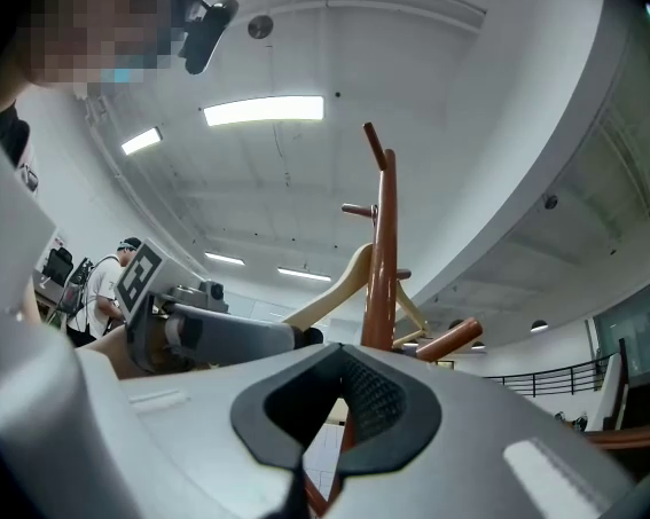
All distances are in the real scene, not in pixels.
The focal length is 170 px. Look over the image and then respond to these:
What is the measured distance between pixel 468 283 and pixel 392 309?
4.528m

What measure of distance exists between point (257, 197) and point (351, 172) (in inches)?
77.32

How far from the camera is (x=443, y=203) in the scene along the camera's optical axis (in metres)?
2.219

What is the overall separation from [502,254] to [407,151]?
9.368 feet

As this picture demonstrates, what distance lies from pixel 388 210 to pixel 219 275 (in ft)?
19.447

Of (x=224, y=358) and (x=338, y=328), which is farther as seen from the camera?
(x=338, y=328)

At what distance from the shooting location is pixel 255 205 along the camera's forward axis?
11.450 feet

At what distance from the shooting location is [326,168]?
245.0cm

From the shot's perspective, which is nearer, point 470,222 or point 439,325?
point 470,222

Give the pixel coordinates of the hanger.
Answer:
(341, 288)

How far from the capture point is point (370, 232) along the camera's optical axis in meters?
3.278

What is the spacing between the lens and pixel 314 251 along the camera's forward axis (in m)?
4.164

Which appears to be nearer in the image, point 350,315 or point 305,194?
point 305,194

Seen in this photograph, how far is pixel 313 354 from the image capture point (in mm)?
90

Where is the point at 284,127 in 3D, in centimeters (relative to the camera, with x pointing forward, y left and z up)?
(202.5, 58.1, 178.8)

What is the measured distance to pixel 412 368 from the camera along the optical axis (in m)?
0.068

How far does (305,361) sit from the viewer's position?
8.1cm

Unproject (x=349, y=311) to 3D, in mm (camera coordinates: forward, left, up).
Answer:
(4404, -621, -1362)
